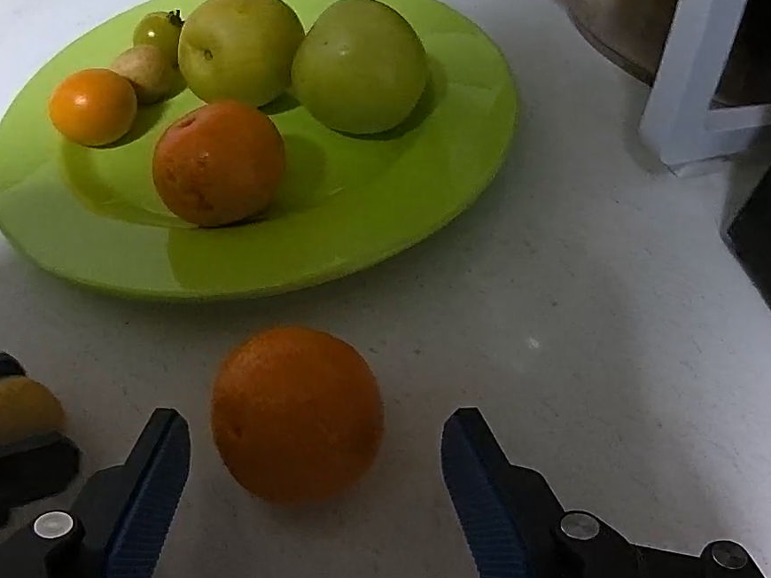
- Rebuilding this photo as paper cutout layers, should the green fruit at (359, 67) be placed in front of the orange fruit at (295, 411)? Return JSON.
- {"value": "no"}
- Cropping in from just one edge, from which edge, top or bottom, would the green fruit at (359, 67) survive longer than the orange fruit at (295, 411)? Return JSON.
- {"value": "bottom"}
